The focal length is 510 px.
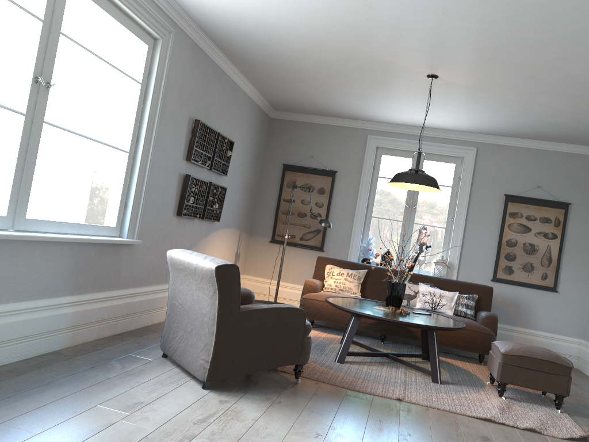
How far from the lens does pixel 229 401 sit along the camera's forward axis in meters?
3.01

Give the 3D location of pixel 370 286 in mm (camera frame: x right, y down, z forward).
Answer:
(935, 849, 6261)

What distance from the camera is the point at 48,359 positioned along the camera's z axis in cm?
321

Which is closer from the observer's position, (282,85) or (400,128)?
(282,85)

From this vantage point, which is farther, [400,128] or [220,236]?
[400,128]

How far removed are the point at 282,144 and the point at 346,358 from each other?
364 cm

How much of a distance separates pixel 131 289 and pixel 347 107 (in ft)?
11.8

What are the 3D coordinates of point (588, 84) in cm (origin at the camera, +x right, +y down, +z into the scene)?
(255, -115, 442)

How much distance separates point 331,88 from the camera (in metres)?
5.77

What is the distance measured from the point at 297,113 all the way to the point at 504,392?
14.9 feet

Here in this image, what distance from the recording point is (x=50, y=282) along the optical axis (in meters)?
3.33

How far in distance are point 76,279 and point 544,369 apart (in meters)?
3.59

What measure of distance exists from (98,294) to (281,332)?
4.86 feet

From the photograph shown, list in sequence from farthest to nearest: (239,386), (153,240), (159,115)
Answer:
(153,240) > (159,115) > (239,386)

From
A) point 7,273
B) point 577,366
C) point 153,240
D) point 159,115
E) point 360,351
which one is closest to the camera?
point 7,273

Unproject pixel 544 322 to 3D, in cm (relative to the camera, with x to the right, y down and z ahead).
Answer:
(314, 132, 641)

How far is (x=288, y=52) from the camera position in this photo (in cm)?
485

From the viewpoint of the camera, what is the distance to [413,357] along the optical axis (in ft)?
16.2

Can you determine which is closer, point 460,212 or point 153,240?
point 153,240

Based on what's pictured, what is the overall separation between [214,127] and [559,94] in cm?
342

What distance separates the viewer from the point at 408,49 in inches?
170

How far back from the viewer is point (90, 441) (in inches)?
87.3

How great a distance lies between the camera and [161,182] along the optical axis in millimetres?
4565
